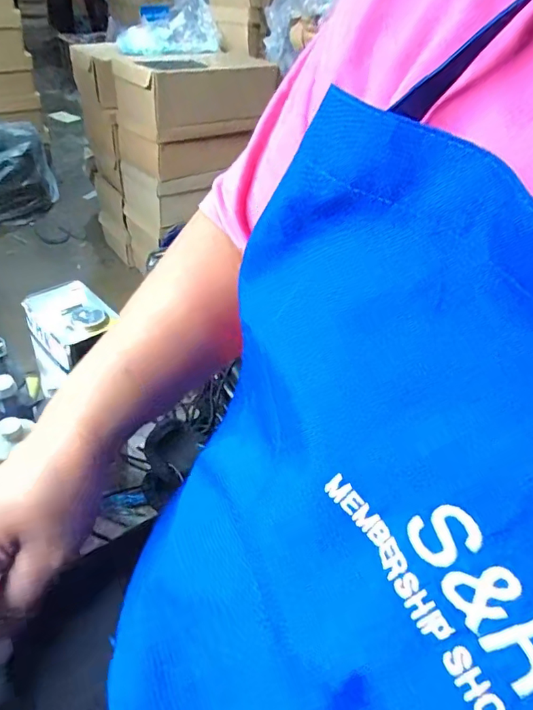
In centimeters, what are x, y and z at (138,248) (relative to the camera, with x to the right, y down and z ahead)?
(-33.4, -27.9, 125.4)

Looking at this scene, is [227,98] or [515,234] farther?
[227,98]

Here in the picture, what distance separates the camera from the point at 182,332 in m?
0.295

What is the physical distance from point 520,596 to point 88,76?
3.922ft

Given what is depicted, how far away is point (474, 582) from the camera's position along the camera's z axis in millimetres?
121

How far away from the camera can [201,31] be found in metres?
1.205

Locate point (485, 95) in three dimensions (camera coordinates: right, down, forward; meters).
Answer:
(0.070, -0.084, 0.160)

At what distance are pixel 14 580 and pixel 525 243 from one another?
0.831 ft

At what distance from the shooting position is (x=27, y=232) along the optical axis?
4.531 feet

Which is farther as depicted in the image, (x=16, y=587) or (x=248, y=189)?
(x=248, y=189)

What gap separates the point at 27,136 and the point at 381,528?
1.628 meters

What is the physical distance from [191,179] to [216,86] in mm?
191

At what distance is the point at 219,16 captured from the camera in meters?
1.149

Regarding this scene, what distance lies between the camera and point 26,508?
0.237 m

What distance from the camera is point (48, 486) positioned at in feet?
0.805

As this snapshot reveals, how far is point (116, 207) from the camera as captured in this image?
1.306m

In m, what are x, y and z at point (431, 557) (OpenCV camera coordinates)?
(0.041, 0.050, 0.126)

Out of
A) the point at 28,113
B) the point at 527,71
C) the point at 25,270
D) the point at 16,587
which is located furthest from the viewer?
the point at 28,113

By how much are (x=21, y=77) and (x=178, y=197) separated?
1006mm

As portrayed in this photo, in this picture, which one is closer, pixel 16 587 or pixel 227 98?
pixel 16 587

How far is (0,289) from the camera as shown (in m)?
1.212

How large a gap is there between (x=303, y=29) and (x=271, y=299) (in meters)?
1.058

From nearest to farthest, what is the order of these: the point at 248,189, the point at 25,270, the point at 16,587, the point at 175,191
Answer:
1. the point at 16,587
2. the point at 248,189
3. the point at 175,191
4. the point at 25,270
